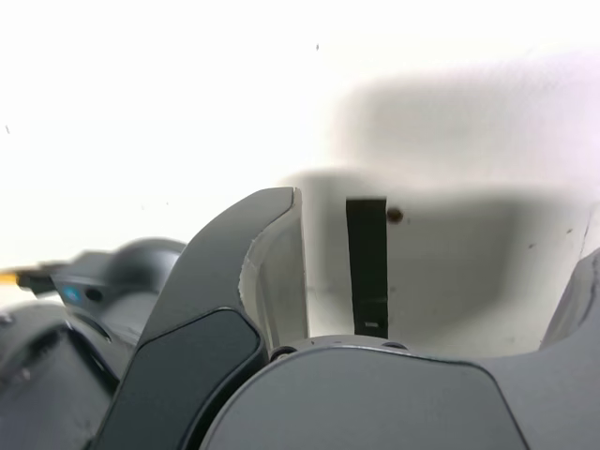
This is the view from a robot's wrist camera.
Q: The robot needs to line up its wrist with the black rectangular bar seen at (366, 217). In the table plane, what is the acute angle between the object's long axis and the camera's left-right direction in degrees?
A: About 83 deg
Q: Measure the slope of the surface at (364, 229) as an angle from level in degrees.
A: About 0 deg
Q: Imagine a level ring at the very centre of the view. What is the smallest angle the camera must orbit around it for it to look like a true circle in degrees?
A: About 29 deg
